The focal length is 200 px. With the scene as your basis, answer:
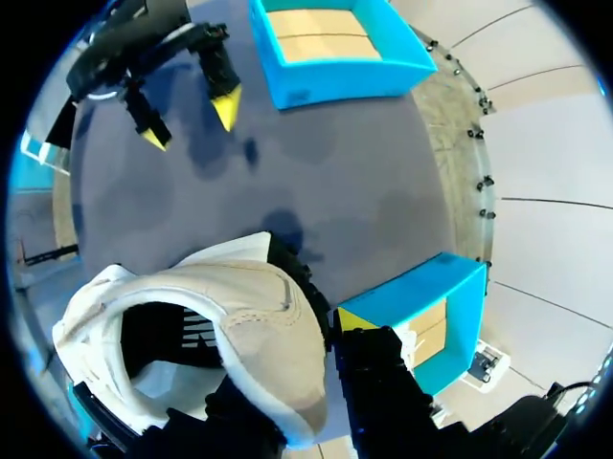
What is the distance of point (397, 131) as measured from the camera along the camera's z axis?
0.383m

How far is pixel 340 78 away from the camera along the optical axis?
258mm

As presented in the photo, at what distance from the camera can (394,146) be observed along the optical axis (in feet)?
1.263

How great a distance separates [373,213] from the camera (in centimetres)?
39.2

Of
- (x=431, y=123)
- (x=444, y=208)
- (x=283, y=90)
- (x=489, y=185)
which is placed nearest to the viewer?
(x=283, y=90)

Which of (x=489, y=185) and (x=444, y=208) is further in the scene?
(x=489, y=185)

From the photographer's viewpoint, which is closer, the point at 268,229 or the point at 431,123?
the point at 268,229

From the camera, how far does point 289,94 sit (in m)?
0.274

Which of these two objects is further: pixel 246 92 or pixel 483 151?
pixel 483 151

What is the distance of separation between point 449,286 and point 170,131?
24.22 inches

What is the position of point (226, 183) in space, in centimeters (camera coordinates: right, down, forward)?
(-16.8, -9.3, 32.5)

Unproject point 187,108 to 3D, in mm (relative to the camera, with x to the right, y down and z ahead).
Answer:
(-269, -257, 281)

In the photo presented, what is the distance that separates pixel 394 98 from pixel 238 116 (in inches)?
13.56

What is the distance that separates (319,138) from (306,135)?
1.02 inches

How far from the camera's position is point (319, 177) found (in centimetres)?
36.0

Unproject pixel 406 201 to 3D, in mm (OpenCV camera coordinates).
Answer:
(187, -74, 406)

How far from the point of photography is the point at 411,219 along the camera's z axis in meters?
0.415

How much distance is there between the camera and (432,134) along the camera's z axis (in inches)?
49.63

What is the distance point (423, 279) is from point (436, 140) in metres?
1.421

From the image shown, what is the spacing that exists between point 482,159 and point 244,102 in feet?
7.078

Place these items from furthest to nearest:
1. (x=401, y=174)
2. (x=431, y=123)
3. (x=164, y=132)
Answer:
(x=431, y=123) → (x=401, y=174) → (x=164, y=132)

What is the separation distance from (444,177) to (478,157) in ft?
2.126

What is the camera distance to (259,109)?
317mm
